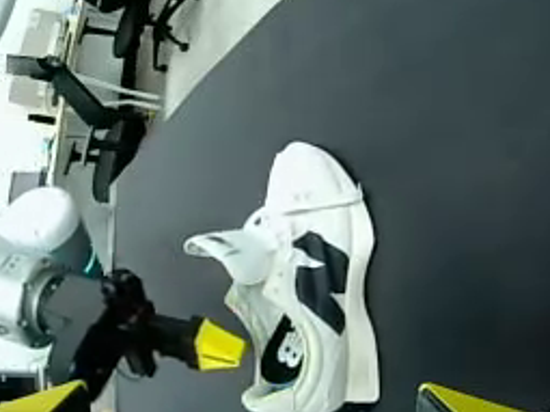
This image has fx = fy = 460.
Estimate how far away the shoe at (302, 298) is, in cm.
44.3
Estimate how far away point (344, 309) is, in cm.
41.8
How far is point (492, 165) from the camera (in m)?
0.337
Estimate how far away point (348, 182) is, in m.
0.442
